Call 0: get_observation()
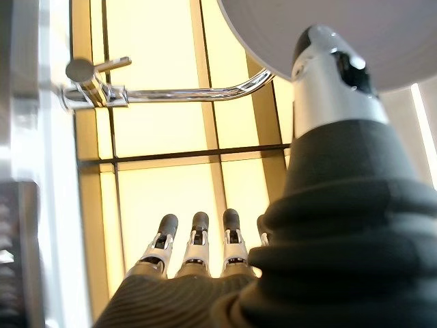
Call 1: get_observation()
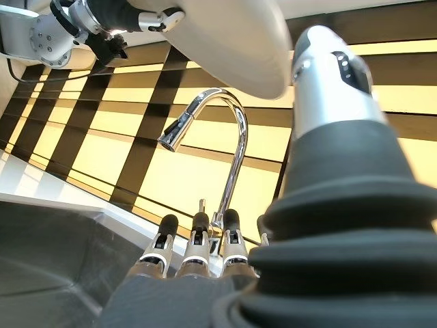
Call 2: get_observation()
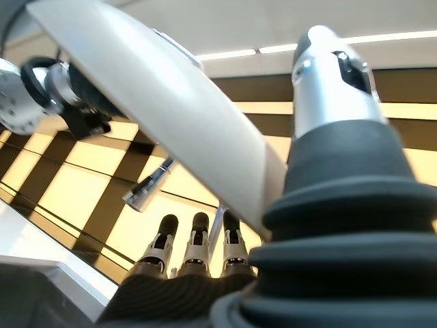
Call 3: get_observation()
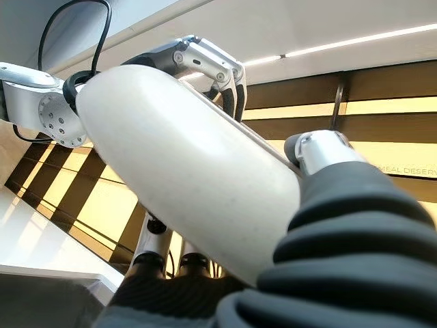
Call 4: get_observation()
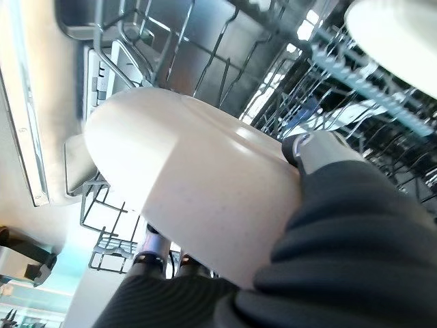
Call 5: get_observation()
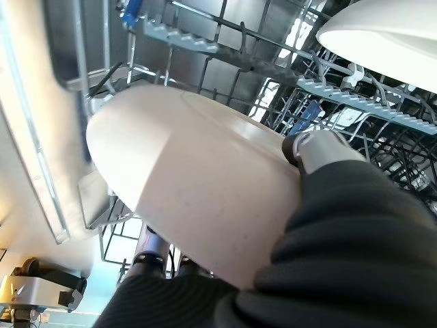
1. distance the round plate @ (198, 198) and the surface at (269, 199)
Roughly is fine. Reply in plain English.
Roughly 3 cm.
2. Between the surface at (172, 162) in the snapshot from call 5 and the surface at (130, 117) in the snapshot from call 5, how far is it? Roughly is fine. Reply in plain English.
Just about 3 cm.
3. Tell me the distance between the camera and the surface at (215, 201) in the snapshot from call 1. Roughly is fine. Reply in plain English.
66 cm.
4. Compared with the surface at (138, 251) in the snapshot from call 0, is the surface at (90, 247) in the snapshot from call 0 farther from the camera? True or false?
false
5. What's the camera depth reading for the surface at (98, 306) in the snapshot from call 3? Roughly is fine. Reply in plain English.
51 cm.
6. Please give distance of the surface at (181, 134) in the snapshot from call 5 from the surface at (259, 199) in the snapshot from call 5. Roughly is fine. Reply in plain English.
Close to 4 cm.
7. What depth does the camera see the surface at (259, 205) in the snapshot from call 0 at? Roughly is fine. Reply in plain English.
Roughly 53 cm from the viewpoint.
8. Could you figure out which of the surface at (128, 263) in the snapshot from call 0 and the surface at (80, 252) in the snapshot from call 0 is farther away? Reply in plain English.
It's the surface at (128, 263) in the snapshot from call 0.
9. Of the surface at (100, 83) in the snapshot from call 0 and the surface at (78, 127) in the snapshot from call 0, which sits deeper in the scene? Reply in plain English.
The surface at (78, 127) in the snapshot from call 0 is further away.
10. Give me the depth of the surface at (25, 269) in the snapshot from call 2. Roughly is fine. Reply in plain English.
Estimated at 49 cm.
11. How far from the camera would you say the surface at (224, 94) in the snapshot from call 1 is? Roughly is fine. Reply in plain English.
The depth is 46 cm.
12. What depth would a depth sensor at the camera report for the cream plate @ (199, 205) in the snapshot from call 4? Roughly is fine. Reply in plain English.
It's about 8 cm away.
